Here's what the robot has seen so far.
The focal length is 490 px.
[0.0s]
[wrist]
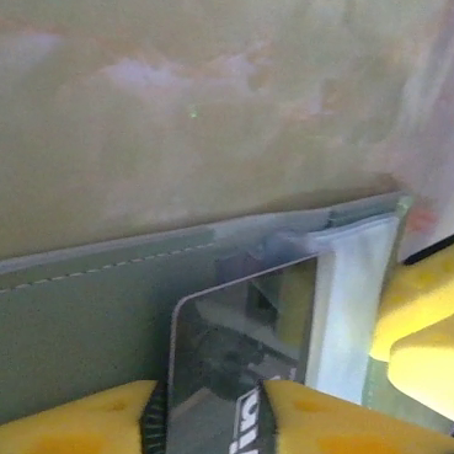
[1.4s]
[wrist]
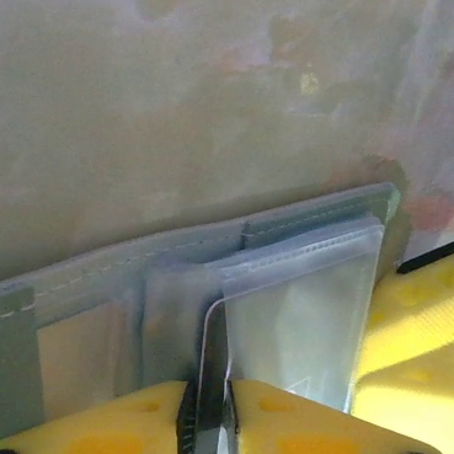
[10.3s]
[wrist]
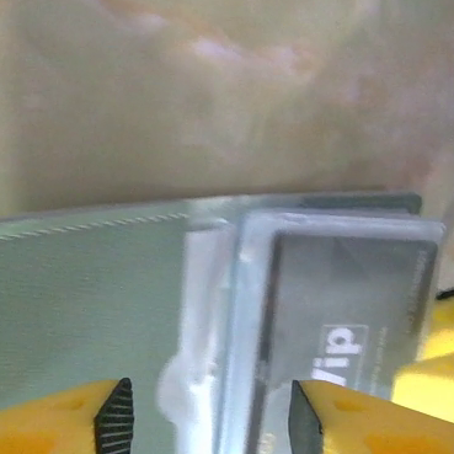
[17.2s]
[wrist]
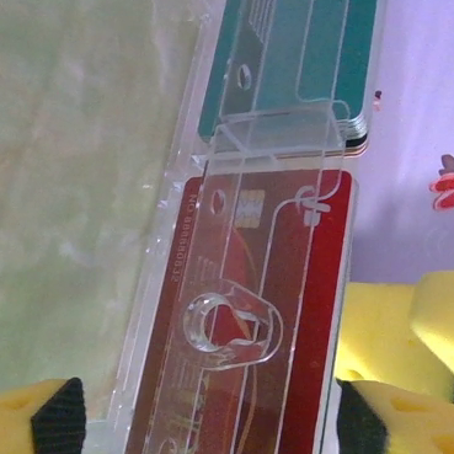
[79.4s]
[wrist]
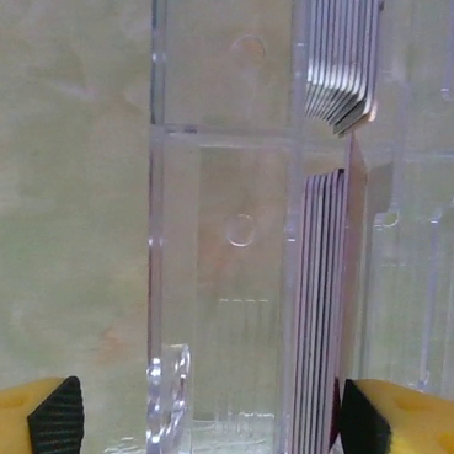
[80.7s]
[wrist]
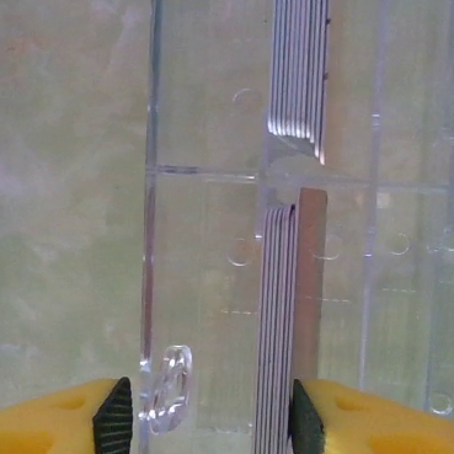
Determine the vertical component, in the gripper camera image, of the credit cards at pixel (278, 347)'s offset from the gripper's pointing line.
Up 0.5 cm
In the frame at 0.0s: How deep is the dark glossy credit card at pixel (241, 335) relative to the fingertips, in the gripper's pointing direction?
1.8 cm
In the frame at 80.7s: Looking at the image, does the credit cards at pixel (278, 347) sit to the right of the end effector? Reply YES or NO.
YES
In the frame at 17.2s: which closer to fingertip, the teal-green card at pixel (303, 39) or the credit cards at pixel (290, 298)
The credit cards
